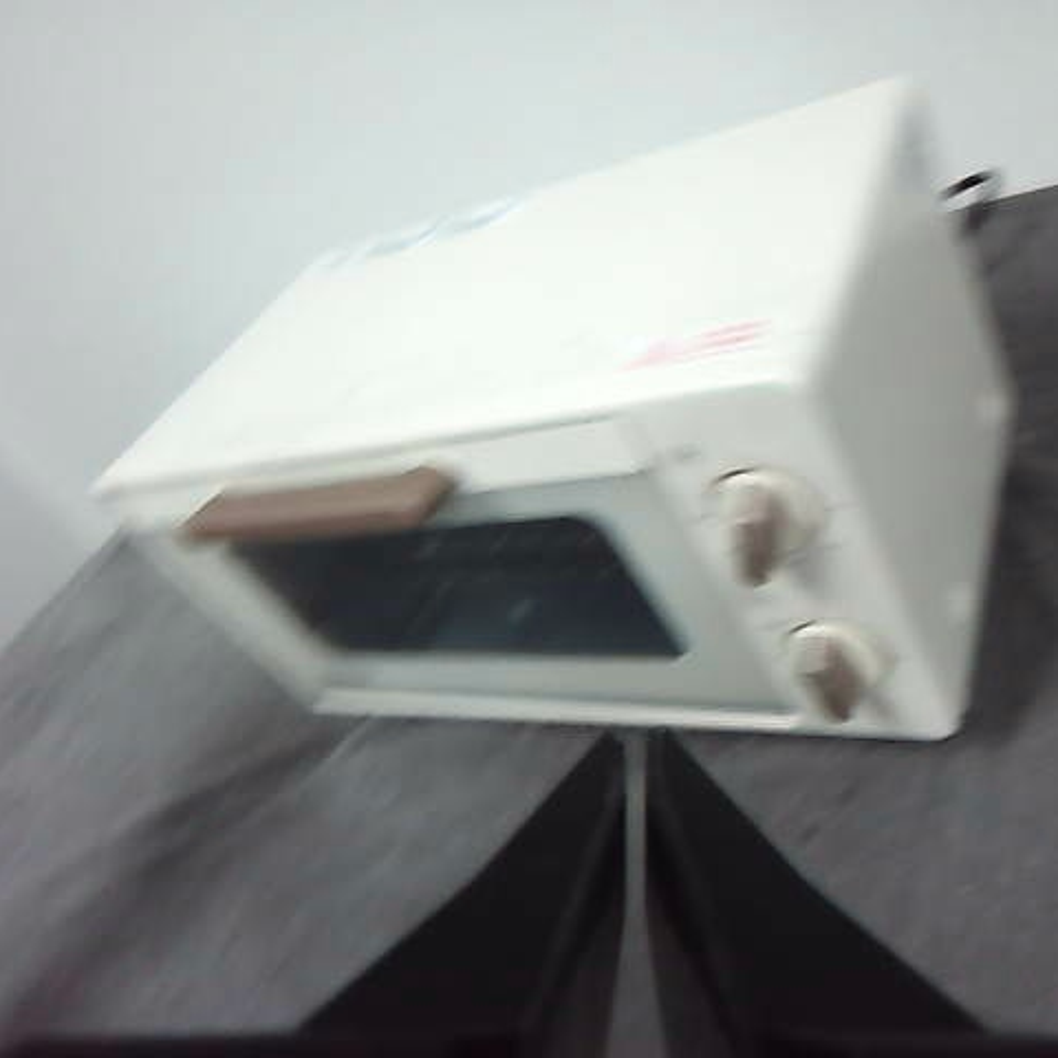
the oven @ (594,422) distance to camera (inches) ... 12.7
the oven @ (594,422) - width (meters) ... 0.264
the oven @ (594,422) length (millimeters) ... 403
